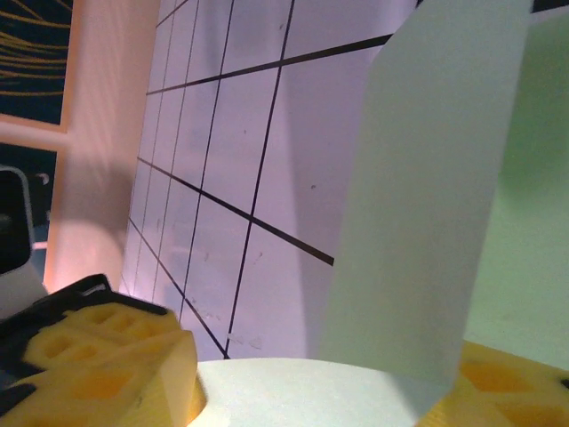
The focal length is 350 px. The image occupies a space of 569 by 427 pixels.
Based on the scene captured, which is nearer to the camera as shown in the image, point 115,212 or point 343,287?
point 343,287

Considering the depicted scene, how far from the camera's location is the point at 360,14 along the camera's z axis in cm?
16.3

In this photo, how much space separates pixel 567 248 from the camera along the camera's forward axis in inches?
3.57

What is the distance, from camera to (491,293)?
10.5cm

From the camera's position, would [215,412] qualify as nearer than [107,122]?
Yes

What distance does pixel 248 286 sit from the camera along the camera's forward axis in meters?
0.23

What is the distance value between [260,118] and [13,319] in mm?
170

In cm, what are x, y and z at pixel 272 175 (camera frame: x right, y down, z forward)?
(-0.7, -2.5, 21.6)

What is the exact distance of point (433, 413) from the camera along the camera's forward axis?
0.221ft

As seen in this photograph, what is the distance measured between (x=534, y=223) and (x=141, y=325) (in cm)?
12.9

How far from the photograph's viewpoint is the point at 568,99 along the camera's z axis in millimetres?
93

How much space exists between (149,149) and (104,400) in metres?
0.48

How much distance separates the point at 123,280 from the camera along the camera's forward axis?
583 mm

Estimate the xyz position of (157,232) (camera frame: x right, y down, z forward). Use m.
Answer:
(-0.154, 0.019, 0.426)

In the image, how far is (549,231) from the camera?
9.4 cm

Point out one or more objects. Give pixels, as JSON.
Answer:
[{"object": "bent paper", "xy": [444, 178]}]

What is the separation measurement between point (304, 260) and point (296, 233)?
1.6 cm

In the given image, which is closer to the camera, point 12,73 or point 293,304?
point 293,304
